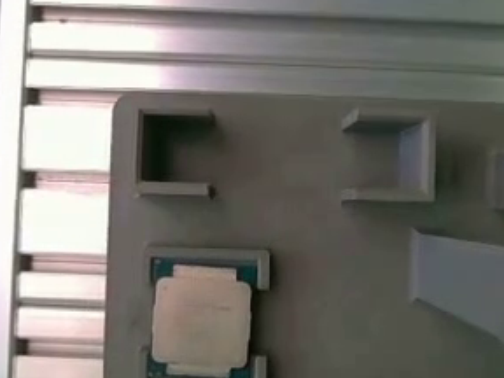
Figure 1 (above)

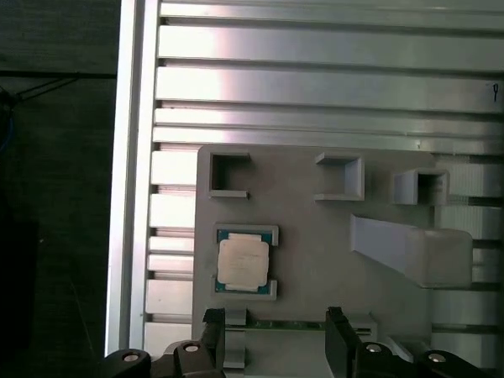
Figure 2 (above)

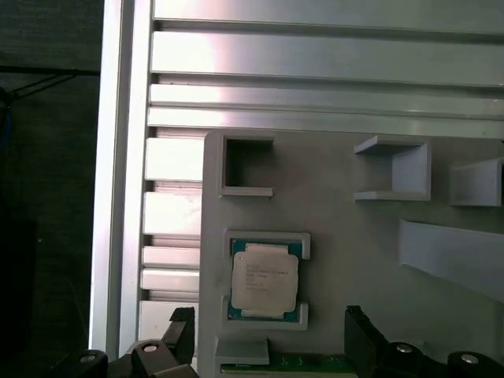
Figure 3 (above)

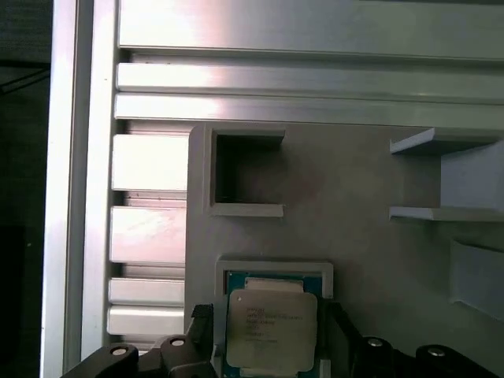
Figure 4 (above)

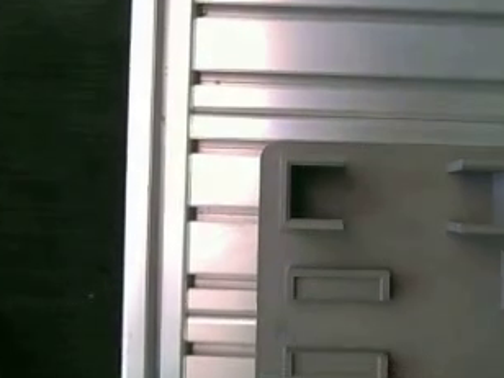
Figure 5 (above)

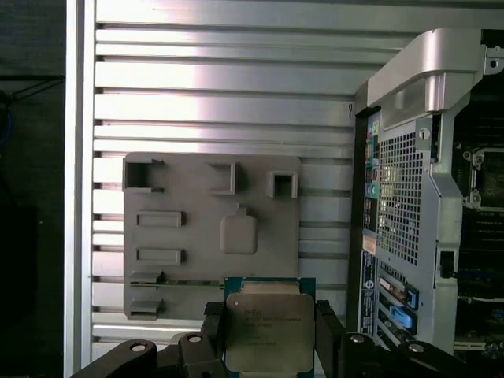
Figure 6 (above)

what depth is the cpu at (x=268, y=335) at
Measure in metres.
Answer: It's about 0.149 m away.
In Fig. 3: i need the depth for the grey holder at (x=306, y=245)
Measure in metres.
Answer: Roughly 0.209 m.
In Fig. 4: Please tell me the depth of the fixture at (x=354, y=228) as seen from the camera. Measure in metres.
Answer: Maybe 0.165 m.
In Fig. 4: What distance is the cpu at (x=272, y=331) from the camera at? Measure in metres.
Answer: It's roughly 0.149 m from the lens.
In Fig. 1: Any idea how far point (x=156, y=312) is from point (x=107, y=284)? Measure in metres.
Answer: Approximately 0.031 m.
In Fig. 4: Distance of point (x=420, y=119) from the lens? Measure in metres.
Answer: I'd estimate 0.173 m.
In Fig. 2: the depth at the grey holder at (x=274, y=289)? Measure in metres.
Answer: Somewhere near 0.288 m.
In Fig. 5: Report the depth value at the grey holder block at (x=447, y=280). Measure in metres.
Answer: Close to 0.366 m.
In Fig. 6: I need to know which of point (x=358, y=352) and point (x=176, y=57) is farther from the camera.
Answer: Point (x=176, y=57) is the more distant one.
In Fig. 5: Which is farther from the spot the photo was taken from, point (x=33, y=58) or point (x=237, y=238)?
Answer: Point (x=33, y=58) is the more distant one.
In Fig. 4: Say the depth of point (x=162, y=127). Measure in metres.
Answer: About 0.175 m.
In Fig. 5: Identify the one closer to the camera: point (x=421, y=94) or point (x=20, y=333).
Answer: I'd say point (x=421, y=94).
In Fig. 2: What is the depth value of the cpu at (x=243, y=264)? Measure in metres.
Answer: Its depth is about 0.286 m.
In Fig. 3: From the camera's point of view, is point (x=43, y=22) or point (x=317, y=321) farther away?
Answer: Point (x=43, y=22).
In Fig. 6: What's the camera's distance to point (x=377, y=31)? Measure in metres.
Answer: 0.384 m or so.
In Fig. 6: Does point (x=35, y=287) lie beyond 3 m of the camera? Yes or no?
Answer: no
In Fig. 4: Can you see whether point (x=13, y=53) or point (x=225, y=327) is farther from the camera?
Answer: Point (x=13, y=53) is the more distant one.
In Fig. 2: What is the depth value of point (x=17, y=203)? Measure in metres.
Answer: Roughly 1.172 m.
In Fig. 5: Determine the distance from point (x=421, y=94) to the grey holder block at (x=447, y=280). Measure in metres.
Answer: Roughly 0.110 m.
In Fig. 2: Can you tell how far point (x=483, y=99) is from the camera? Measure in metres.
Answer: 0.310 m.
